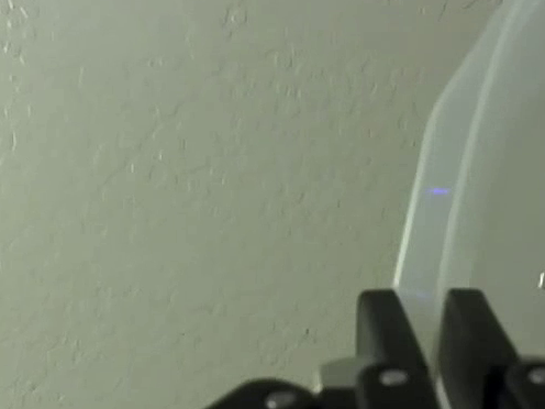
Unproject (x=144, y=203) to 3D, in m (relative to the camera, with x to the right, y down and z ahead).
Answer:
(-0.080, 0.000, 0.506)

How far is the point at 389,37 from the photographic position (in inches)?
20.31

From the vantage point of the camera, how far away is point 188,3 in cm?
52.3

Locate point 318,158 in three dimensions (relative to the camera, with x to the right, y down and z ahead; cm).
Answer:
(2.8, -2.8, 50.7)

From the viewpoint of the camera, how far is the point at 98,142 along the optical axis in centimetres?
51.2

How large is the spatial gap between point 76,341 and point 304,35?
0.238 m

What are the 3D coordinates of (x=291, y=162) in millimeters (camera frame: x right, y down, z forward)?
(12, -26, 507)

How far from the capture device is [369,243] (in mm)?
498

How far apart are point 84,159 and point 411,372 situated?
0.410 m

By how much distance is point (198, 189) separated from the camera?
1.661ft

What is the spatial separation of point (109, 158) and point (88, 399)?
0.493ft

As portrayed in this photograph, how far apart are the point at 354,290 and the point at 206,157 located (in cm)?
12.4

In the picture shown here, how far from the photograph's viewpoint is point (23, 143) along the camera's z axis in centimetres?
51.4

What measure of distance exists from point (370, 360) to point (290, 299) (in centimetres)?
35.7

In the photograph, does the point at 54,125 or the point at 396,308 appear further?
the point at 54,125

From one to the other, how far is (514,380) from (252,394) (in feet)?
0.140

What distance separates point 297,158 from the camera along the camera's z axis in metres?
0.507

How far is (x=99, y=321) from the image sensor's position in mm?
496

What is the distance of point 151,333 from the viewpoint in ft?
1.621

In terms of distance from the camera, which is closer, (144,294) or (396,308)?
(396,308)
